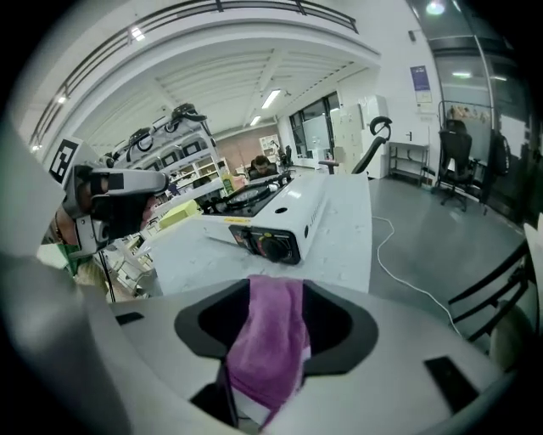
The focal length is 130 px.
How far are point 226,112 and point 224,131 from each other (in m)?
1.56

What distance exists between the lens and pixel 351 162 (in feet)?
8.82

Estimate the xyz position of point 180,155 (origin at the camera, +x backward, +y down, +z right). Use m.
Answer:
(-1.279, -0.781, -1.179)

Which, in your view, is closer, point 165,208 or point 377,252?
point 377,252

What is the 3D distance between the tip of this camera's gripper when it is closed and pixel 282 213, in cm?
12.2

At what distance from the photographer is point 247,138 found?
203.32 inches

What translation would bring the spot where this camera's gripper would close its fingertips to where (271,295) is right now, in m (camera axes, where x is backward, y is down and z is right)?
(-0.047, 0.047, 0.002)

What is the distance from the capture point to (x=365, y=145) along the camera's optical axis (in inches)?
83.75

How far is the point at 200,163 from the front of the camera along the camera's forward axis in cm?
541.2

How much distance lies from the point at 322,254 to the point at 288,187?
18.2 centimetres

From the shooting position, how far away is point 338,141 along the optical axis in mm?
2776

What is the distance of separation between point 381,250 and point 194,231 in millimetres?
1407

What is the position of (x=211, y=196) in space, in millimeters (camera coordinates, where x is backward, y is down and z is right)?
(-2178, -406, -1163)

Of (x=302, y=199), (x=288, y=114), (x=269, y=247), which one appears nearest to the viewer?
(x=269, y=247)

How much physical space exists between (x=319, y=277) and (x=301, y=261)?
4.5cm

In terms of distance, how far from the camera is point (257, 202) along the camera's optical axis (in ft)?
0.95

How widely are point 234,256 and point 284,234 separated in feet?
0.51

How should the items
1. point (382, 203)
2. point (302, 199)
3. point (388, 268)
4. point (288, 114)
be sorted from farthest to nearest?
point (288, 114), point (382, 203), point (388, 268), point (302, 199)

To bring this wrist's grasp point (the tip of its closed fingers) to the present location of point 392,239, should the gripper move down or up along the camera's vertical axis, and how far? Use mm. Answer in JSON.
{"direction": "down", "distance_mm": 150}

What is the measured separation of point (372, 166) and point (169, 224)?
4.18 m

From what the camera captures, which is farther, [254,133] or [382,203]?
[254,133]

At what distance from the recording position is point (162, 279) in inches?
10.16

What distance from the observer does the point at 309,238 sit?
0.21 meters

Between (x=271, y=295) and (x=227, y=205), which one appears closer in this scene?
(x=271, y=295)

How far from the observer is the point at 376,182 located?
2.08 meters

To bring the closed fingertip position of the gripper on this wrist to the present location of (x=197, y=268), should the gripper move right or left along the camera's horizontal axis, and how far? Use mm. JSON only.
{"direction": "left", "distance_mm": 181}

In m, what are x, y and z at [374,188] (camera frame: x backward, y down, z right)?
(-1.909, -0.545, 1.756)
